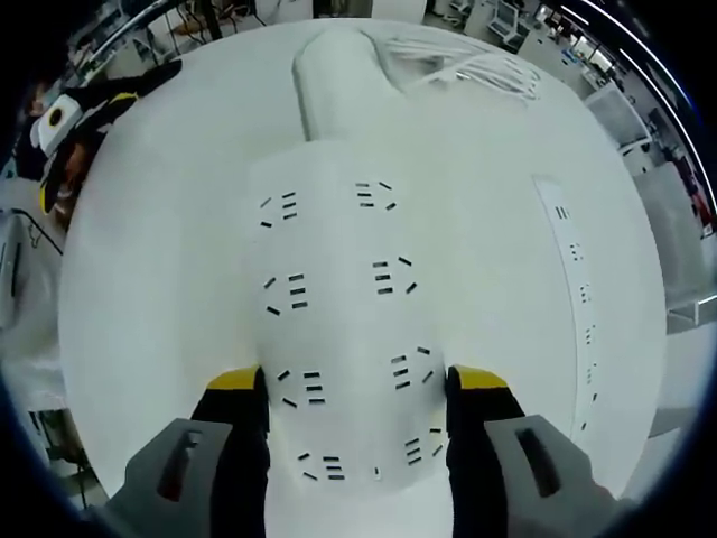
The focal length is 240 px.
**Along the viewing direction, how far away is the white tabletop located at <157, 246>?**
about 5.5 inches

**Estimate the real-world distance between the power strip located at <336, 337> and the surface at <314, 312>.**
about 0.7 inches

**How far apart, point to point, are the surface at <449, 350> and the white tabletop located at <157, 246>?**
about 9.0 inches

